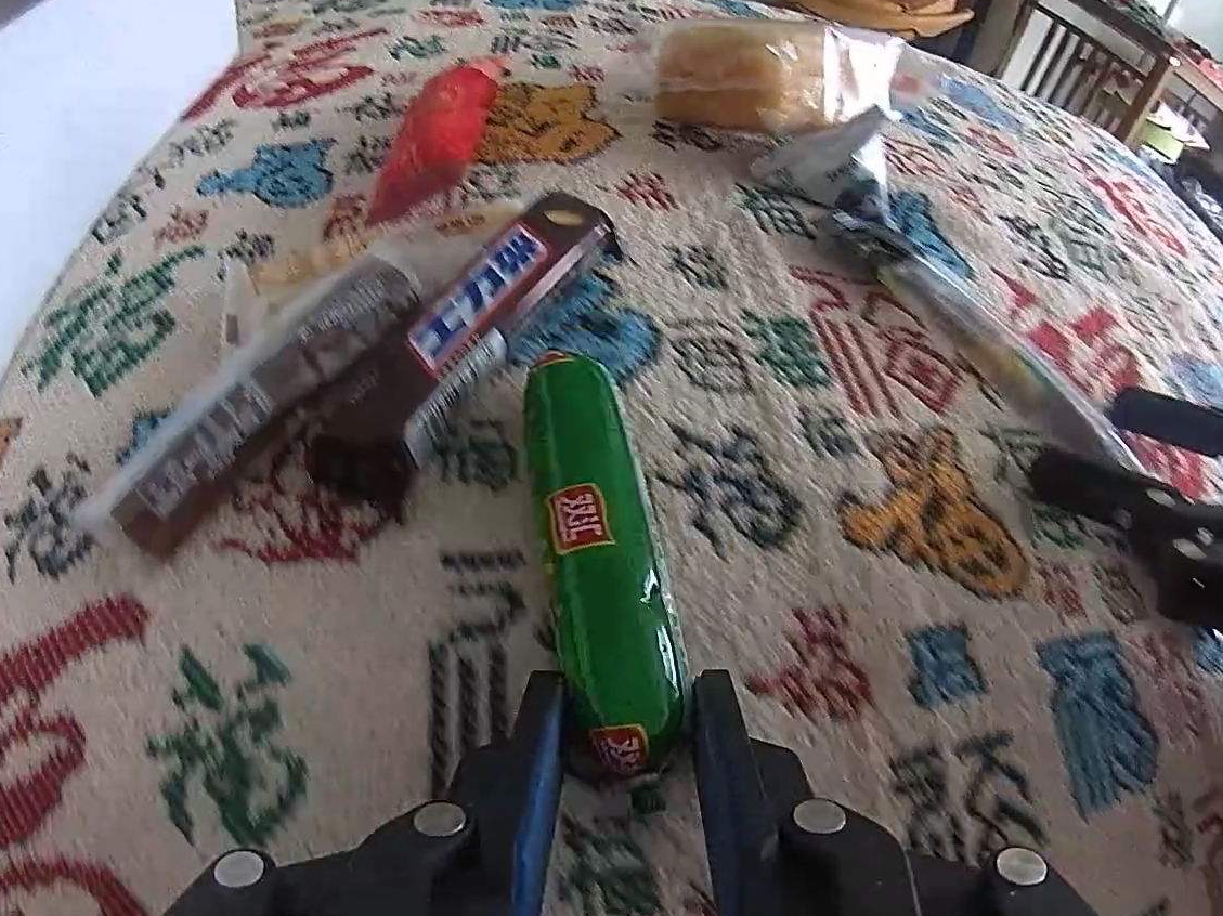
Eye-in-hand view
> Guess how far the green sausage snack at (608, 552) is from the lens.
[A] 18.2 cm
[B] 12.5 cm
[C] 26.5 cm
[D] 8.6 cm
B
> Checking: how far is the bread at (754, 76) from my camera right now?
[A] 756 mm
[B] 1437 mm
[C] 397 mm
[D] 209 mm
D
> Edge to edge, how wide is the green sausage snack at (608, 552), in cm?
2.1 cm.
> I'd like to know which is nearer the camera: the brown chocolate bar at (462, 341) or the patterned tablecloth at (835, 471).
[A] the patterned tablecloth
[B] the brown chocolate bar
B
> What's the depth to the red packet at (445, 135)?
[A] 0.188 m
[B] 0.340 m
A
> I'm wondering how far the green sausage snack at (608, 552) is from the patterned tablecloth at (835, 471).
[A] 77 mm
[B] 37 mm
A
